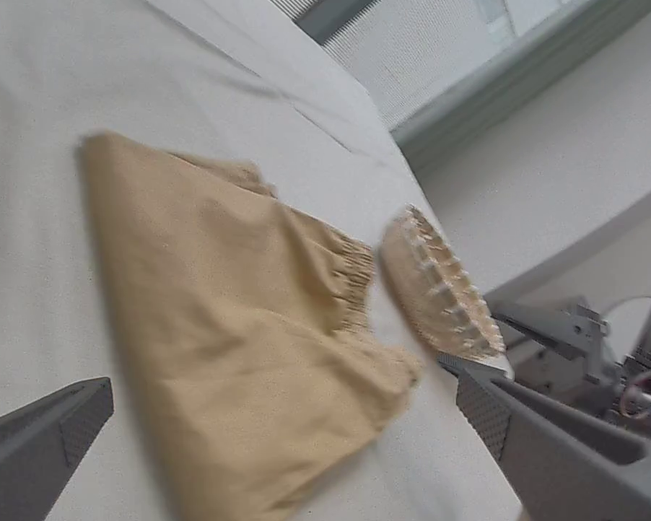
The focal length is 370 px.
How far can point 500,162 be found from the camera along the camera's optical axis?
6.178 ft

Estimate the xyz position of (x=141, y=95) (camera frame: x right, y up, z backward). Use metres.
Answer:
(-0.164, 0.145, -0.286)

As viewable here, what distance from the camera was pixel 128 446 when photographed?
6.69 inches

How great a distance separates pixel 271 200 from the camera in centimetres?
32.2

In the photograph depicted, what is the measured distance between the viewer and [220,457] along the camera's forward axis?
0.576 ft

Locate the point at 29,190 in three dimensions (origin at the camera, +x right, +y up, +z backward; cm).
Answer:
(-17.0, 3.5, -17.2)

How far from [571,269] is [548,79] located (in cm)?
117.4

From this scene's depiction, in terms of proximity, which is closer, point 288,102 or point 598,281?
point 288,102

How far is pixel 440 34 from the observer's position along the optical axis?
140.0 cm

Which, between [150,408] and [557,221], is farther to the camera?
[557,221]

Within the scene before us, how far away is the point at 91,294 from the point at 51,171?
8.3cm

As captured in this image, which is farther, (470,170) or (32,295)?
(470,170)

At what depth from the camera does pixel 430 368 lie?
508 millimetres

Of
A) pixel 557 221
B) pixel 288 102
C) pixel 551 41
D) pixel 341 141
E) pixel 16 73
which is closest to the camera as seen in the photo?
pixel 16 73

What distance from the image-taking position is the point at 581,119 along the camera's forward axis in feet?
5.51

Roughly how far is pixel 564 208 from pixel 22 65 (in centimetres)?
216.7

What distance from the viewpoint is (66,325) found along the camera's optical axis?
16.7 cm

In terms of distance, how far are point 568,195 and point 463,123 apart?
0.67 meters

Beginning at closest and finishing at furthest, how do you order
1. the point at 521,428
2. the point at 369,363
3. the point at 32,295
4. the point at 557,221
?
the point at 521,428 → the point at 32,295 → the point at 369,363 → the point at 557,221

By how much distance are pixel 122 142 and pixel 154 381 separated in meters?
0.15

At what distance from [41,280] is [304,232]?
0.714 feet

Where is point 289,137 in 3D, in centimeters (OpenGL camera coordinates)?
(-5.1, 17.8, -52.0)

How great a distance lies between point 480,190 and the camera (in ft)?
6.38
